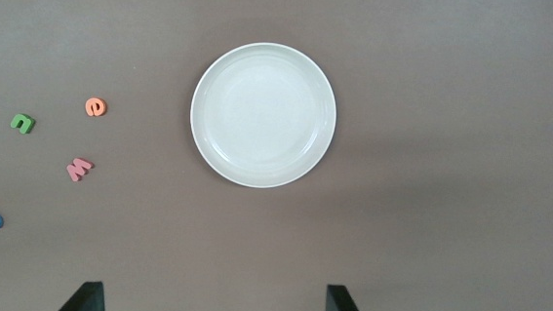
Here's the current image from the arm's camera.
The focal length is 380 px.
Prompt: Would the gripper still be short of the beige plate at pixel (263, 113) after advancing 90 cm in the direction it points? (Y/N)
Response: N

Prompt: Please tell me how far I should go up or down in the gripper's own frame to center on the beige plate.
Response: Nudge it 7.5 cm up.

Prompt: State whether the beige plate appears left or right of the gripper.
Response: Right for the beige plate.

